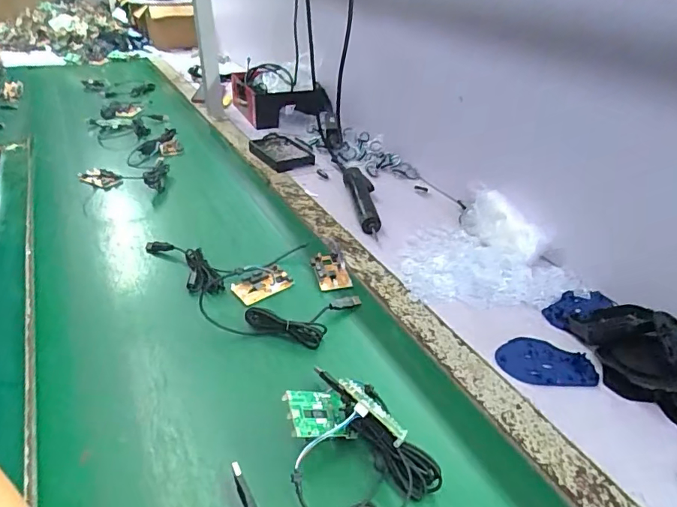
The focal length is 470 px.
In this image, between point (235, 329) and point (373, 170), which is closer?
point (235, 329)

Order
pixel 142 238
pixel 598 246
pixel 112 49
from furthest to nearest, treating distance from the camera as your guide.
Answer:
pixel 112 49, pixel 598 246, pixel 142 238

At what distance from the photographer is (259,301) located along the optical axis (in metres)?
0.632

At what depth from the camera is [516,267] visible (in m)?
0.707

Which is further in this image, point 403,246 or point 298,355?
point 403,246

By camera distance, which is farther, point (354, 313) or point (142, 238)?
point (142, 238)

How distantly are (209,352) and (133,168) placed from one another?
0.635m

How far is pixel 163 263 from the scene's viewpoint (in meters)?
0.719

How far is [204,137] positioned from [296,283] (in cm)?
69.7

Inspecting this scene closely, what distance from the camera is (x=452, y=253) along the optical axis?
72.4cm

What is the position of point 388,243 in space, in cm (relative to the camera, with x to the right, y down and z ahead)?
(8.2, -1.7, 77.0)

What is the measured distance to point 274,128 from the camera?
1.250m

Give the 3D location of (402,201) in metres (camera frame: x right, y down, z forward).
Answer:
(0.125, -0.101, 0.912)

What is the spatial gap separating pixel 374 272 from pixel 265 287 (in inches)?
6.36

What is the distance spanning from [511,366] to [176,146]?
35.01 inches

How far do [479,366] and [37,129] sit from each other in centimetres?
132.7

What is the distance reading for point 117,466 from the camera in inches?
17.00

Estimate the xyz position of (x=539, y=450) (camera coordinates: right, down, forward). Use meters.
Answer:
(0.195, 0.192, 0.457)

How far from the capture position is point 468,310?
0.633 metres

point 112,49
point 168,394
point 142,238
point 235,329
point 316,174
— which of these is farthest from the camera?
point 112,49

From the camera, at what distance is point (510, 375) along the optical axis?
1.768 feet

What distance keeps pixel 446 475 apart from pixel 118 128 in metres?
1.185

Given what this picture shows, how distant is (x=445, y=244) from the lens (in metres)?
0.781
